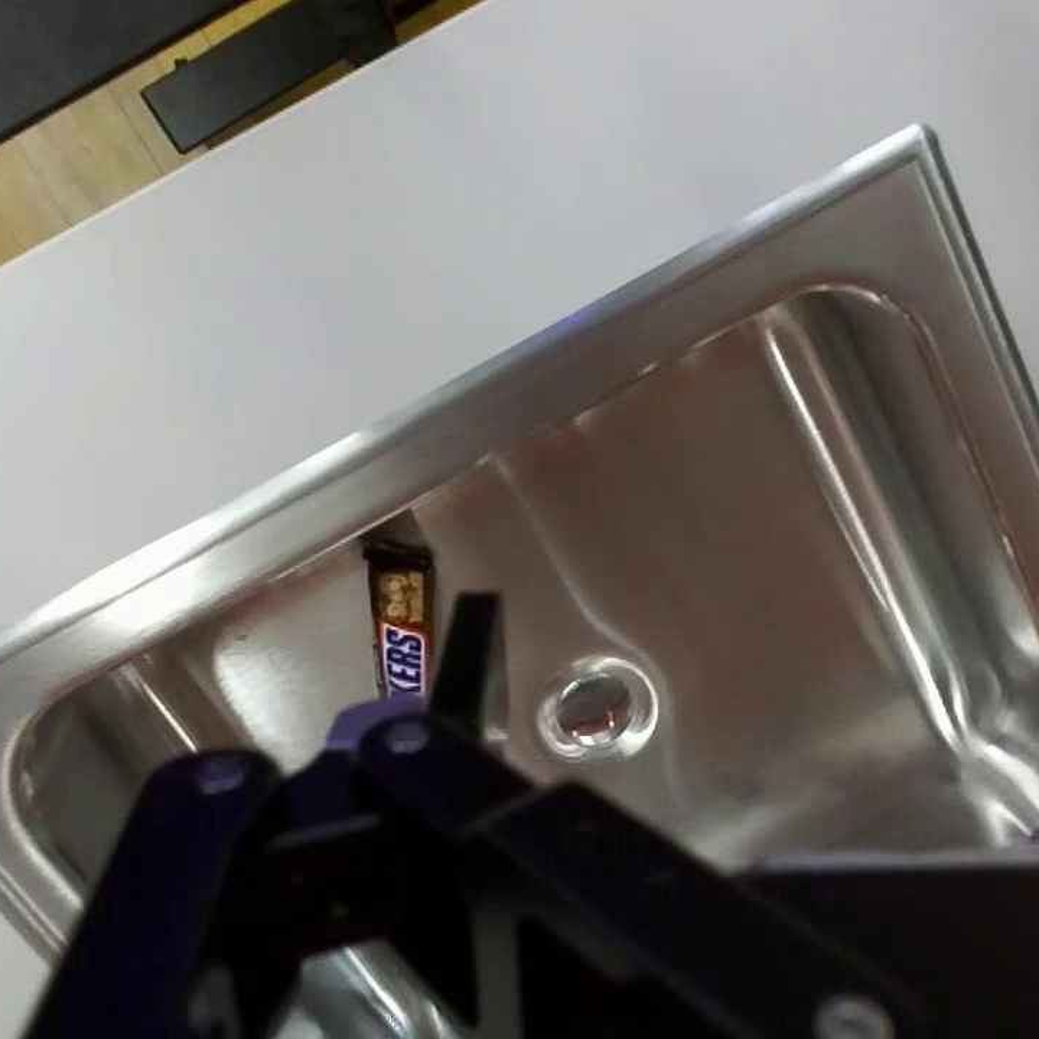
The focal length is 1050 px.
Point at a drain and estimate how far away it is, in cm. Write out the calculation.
Position in the image: (596, 716)
Edges: (536, 712), (654, 703)
Size in the image = sqrt((654 - 536)**2 + (712 - 703)**2) = 118 px
Physical size ~ 6.6 cm
Depth = focal length * physical size / size in the image = 1050 * 6.6 / 118 = 58.7 cm
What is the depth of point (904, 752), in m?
0.599
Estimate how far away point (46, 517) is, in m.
0.401
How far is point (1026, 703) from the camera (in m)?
0.539
